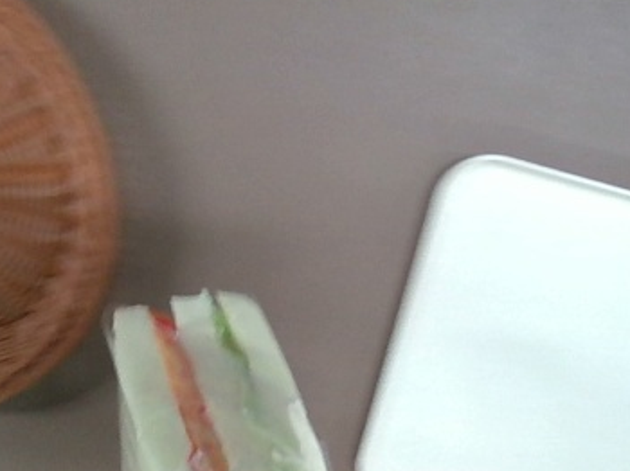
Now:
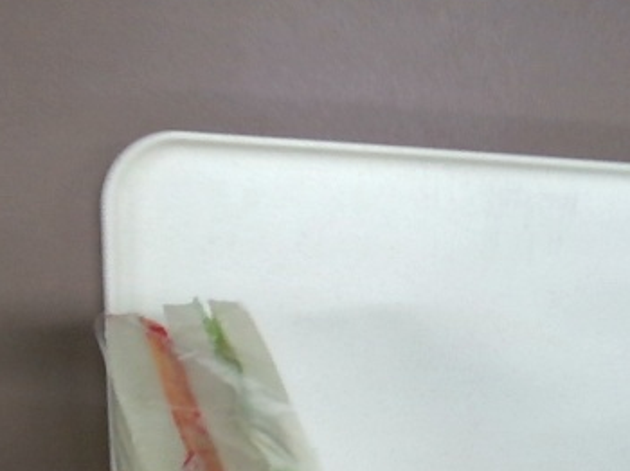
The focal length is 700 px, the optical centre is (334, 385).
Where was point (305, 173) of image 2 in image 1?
[572, 199]
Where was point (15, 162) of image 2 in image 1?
[385, 154]
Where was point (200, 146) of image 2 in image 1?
[508, 167]
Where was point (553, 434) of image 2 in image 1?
out of view
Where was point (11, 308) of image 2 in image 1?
[351, 249]
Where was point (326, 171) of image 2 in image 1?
[587, 201]
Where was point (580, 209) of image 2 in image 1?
out of view
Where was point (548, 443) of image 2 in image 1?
out of view
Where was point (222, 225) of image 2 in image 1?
[506, 223]
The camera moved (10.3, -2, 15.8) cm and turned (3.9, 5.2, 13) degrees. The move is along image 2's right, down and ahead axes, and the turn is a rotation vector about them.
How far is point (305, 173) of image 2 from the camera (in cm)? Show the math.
Match in image 1: (572, 199)
Lens distortion: small
With the camera's turn undone = (572, 199) rotated by (-3.9, -5.2, -13) degrees = (460, 213)
Parallax in x = 460 - 305 = 155 px
Pixels from centre = 460 - 334 = 126 px
Depth = (focal length * move right - pixels from centre * move ahead) / parallax = (700 * 10.3 - 126 * 15.8) / 155 = (7210 - 1990.8) / 155 = 5219.2 / 155 = 33.7 cm
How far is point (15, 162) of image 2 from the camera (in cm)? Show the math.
Match in image 1: (385, 154)
Lens distortion: small
With the camera's turn undone = (385, 154) rotated by (-3.9, -5.2, -13) degrees = (275, 207)
Parallax in x = 275 - 15 = 260 px
Pixels from centre = 275 - 334 = -59 px
Depth = (focal length * move right - pixels from centre * move ahead) / parallax = (700 * 10.3 - (-59) * 15.8) / 260 = (7210 - (-932.2)) / 260 = 8142.2 / 260 = 31.3 cm
